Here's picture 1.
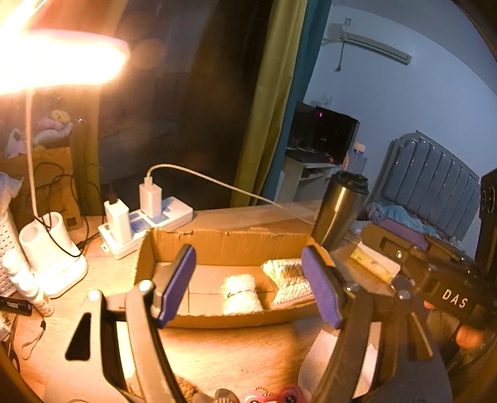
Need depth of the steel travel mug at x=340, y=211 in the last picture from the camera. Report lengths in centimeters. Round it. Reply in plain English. 34 centimeters from the camera.
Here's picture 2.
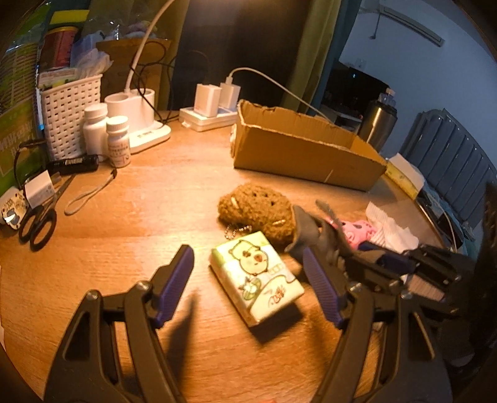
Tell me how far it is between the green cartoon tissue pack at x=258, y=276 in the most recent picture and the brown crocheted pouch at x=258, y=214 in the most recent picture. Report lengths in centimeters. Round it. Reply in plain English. Approximately 6 centimeters.
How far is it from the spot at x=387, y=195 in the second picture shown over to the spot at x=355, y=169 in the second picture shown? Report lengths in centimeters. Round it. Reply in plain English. 15 centimeters
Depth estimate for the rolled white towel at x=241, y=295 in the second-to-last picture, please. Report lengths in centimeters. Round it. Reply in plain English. The camera is 22 centimeters from the rolled white towel at x=241, y=295 in the second-to-last picture.
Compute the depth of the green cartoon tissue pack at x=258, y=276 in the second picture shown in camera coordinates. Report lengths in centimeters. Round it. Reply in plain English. Close to 12 centimeters.
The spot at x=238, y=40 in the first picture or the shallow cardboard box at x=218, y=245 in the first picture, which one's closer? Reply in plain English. The shallow cardboard box at x=218, y=245 in the first picture is in front.
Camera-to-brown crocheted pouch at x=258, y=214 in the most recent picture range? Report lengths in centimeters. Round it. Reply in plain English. Its depth is about 17 centimeters.
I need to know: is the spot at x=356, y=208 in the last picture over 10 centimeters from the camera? yes
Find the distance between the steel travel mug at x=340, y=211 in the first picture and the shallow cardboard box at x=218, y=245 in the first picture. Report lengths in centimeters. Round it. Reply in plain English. Best guess: 24 centimeters.
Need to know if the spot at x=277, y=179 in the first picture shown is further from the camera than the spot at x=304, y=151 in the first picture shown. no
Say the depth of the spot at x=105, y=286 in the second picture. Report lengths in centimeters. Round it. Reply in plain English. I'd say 11 centimeters.
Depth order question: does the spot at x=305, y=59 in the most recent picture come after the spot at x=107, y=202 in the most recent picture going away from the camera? yes
